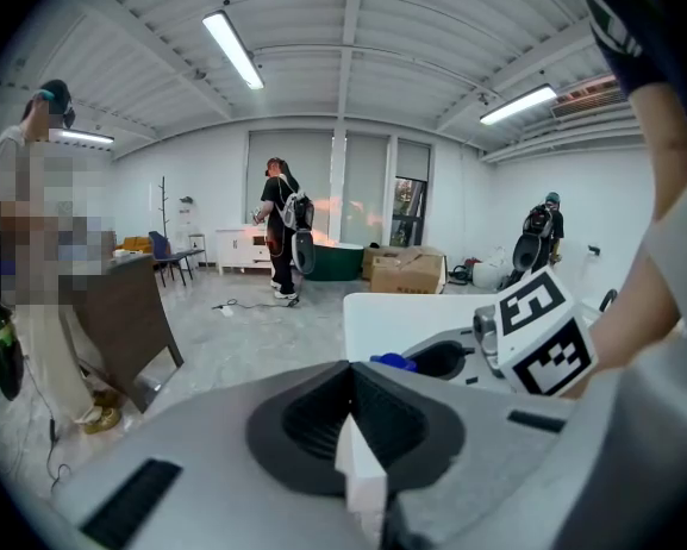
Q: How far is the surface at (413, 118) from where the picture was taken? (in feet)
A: 7.8 ft
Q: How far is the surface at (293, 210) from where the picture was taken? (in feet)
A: 5.4 ft
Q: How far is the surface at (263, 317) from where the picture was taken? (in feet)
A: 5.4 ft
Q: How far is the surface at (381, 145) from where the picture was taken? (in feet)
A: 9.4 ft
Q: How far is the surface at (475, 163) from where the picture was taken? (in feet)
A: 9.4 ft
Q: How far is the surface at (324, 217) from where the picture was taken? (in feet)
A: 10.4 ft
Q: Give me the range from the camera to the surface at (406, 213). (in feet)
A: 10.8 ft
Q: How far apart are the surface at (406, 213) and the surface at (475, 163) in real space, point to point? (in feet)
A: 6.4 ft
